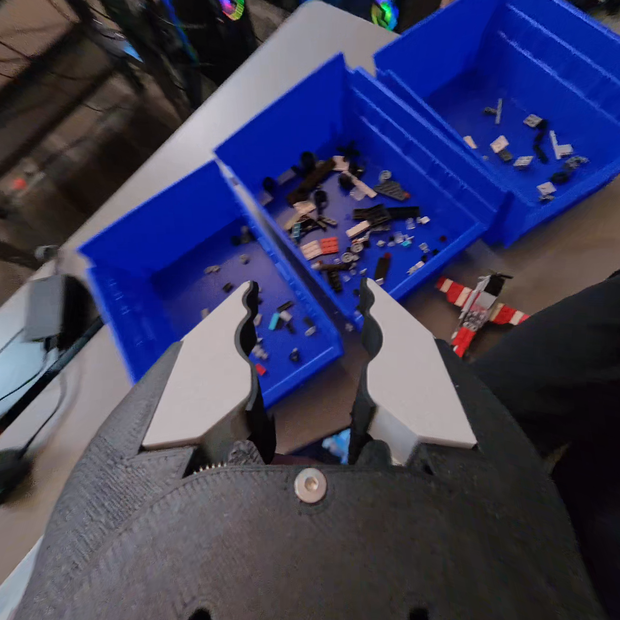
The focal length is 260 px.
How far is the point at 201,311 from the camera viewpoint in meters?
0.397

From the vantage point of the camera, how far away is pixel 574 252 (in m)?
0.344

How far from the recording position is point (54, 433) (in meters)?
0.386

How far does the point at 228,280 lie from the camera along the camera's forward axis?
0.403 m

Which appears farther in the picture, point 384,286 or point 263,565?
point 384,286

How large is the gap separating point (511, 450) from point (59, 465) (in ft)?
1.800

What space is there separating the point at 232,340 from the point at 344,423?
290 millimetres

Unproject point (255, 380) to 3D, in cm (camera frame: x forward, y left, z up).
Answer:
(7.7, 1.6, -2.1)

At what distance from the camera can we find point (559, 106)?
36.0cm

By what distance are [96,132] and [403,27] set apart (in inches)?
75.08

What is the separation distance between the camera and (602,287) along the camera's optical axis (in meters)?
0.255

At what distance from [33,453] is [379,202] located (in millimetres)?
634

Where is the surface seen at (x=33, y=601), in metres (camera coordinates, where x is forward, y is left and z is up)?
(0.041, 0.043, -0.046)

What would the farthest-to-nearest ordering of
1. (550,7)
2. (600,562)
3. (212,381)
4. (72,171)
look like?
(72,171)
(550,7)
(600,562)
(212,381)

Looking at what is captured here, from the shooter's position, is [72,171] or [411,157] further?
[72,171]

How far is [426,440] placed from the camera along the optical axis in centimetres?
6.2

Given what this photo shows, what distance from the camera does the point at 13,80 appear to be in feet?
4.246

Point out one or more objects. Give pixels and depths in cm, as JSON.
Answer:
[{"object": "winged model", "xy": [476, 308], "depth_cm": 31.7}, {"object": "counter", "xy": [295, 422], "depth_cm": 34.6}]
